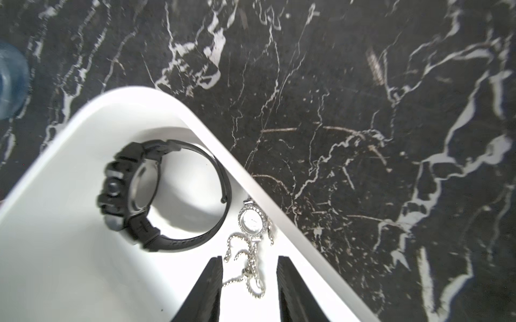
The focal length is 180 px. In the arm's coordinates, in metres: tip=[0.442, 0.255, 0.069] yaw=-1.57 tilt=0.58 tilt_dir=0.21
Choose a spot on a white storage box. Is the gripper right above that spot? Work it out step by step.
White storage box: at (76, 274)
Going straight down, the gripper lands at: (261, 238)
Error right in the image ≈ -0.144 m
Error up in the image ≈ -0.027 m
Image right, in the arm's axes = (cos(yaw), sin(yaw)) = (cos(-1.57), sin(-1.57)) = (0.001, -1.000)
Image up, in the arm's axes = (-sin(yaw), cos(yaw)) = (1.000, 0.001)
Move = error right × image right + error up × image up = -0.144 × (0.001, -1.000) + (-0.027) × (1.000, 0.001) = (-0.027, 0.144) m
New position = tip + move = (0.442, 0.255) + (-0.027, 0.144) = (0.415, 0.399) m
Length of the move = √((-0.027)² + 0.144²) = 0.147 m
Lined up (within 0.02 m)? 0.147 ≥ 0.02, so no
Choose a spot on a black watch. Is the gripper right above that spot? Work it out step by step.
Black watch: at (124, 201)
Going straight down, the gripper lands at: (261, 238)
Error right in the image ≈ -0.080 m
Error up in the image ≈ 0.029 m
Image right, in the arm's axes = (cos(yaw), sin(yaw)) = (cos(-1.57), sin(-1.57)) = (0.001, -1.000)
Image up, in the arm's axes = (-sin(yaw), cos(yaw)) = (1.000, 0.001)
Move = error right × image right + error up × image up = -0.080 × (0.001, -1.000) + 0.029 × (1.000, 0.001) = (0.029, 0.080) m
New position = tip + move = (0.442, 0.255) + (0.029, 0.080) = (0.471, 0.335) m
Length of the move = √(0.029² + 0.080²) = 0.085 m
Lined up (within 0.02 m)? 0.085 ≥ 0.02, so no
